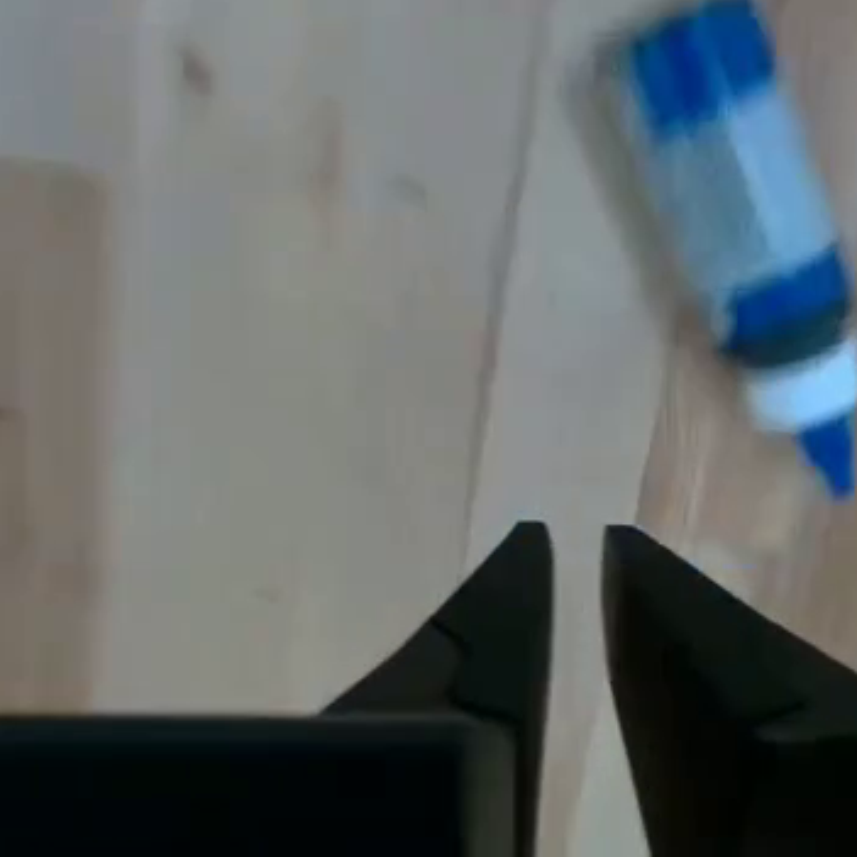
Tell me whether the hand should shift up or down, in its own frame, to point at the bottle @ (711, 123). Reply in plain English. In the gripper frame, the vertical direction toward the bottle @ (711, 123) is up.
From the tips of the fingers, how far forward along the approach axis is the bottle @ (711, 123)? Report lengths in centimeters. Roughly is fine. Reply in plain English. Moving straight along its axis, the tool tip reaches the level of the bottle @ (711, 123) after 8 cm.
